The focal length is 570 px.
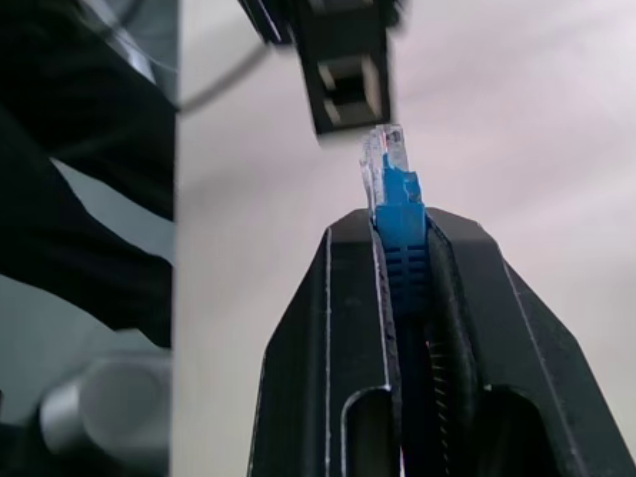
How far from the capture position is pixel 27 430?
467 mm

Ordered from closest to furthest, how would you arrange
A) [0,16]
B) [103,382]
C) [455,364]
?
[455,364] → [0,16] → [103,382]

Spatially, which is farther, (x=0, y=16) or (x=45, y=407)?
(x=45, y=407)

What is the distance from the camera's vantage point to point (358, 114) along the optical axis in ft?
0.422

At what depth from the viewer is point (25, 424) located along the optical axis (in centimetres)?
47.6

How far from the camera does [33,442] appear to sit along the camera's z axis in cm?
45.8

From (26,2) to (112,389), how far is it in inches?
11.93

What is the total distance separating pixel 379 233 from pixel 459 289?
0.018m

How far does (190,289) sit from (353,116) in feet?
0.633

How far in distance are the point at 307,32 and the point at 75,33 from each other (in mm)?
190

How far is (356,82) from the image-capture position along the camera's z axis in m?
0.123

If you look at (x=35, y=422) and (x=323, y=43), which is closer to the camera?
(x=323, y=43)

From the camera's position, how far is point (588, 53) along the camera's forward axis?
0.932ft

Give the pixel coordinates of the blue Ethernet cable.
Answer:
(389,182)

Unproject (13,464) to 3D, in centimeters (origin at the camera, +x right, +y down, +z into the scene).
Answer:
(-23.1, 17.2, 45.1)

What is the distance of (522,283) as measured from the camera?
0.237 feet

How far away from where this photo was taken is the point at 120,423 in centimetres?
44.4

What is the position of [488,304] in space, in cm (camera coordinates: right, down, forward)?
(2.0, 0.8, 6.7)
